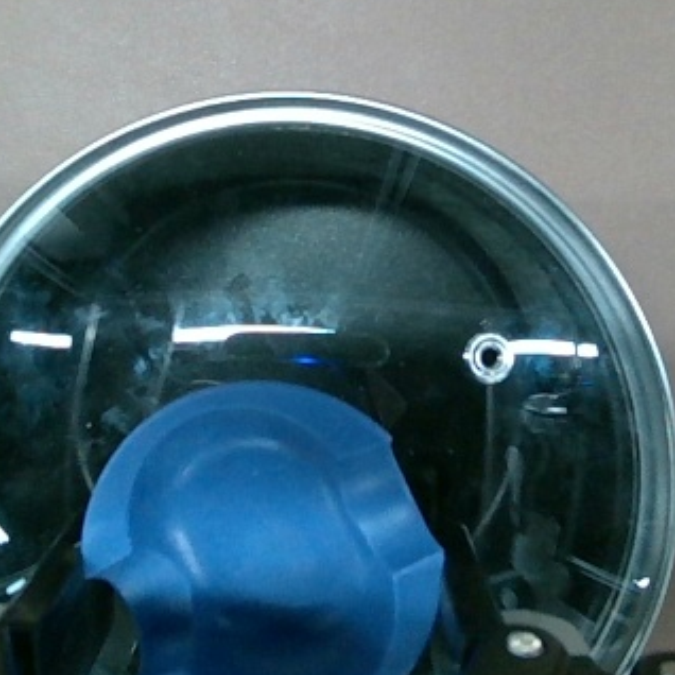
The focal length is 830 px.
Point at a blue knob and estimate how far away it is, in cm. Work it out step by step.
Position in the image: (260, 580)
Opposite edges: (136, 622), (411, 494)
Size in pixels = √((411 − 136)² + (622 − 494)²) = 303 px
Real size ≈ 5.5 cm
Distance = focal length × real size ÷ size in pixels = 830 × 5.5 ÷ 303 = 15.1 cm
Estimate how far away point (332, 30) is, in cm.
26.9
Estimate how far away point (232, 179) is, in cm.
21.5
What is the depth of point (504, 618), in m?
0.120
